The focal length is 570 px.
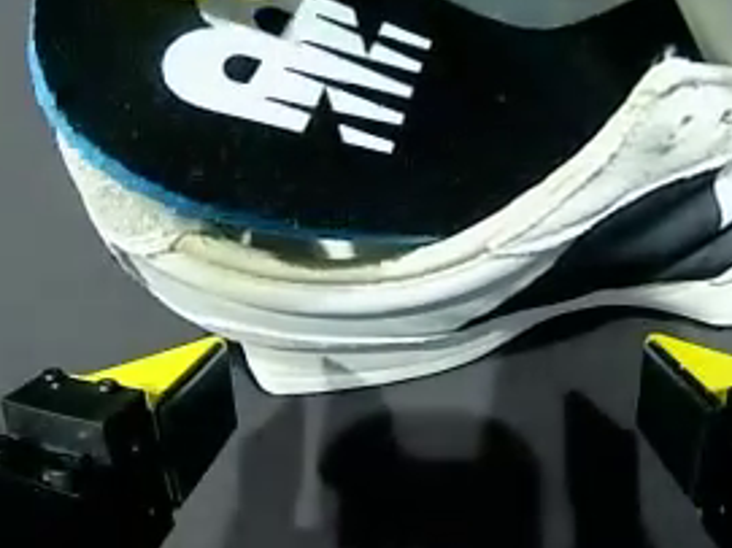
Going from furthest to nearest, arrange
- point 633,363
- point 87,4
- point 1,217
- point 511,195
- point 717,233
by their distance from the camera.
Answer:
point 1,217 > point 633,363 > point 717,233 > point 511,195 > point 87,4

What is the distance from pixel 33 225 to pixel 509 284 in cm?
22.5

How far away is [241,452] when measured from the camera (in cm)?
19.1

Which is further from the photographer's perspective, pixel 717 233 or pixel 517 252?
pixel 717 233

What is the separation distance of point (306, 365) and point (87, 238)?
0.403 feet

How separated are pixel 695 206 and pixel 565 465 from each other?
95 mm

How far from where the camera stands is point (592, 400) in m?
0.172

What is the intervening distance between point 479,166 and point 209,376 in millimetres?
66

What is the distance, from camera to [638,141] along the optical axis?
0.083m

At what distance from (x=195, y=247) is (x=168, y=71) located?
4.2 cm

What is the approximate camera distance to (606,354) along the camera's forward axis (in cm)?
17.5

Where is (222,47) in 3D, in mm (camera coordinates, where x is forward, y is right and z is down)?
(79, -22, -33)

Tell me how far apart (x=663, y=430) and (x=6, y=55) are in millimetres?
375

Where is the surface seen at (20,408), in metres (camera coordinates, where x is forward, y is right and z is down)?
(0.073, -0.051, 0.023)

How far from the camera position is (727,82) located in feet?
0.264

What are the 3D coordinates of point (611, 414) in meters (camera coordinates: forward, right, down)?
(0.169, 0.076, 0.048)

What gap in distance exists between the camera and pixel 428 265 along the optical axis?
107 millimetres

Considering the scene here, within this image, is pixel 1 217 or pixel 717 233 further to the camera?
pixel 1 217

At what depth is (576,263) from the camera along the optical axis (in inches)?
4.50

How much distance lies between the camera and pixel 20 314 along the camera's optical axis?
227 millimetres

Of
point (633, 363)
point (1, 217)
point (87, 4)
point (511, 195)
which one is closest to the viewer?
point (87, 4)

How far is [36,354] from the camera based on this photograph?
219mm

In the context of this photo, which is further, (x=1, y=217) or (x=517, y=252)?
(x=1, y=217)
